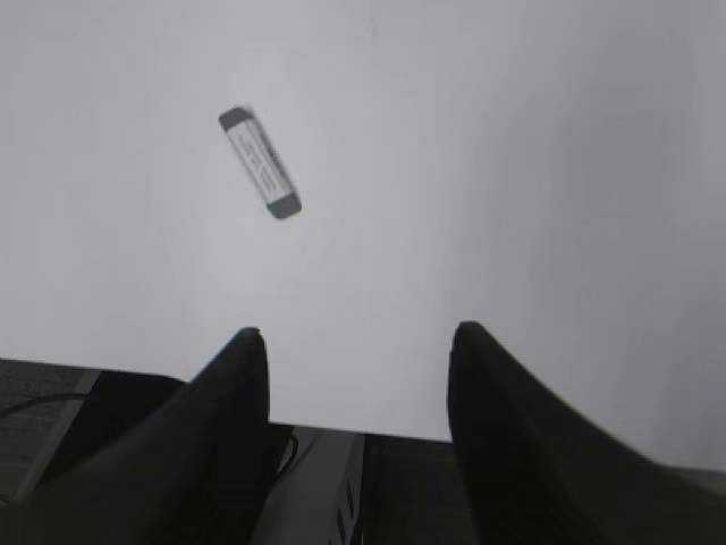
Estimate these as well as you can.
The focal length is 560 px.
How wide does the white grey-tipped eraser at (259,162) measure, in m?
Around 0.020 meters
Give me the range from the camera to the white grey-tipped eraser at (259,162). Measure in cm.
Around 29.5 centimeters
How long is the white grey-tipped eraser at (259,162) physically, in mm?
Around 64 millimeters
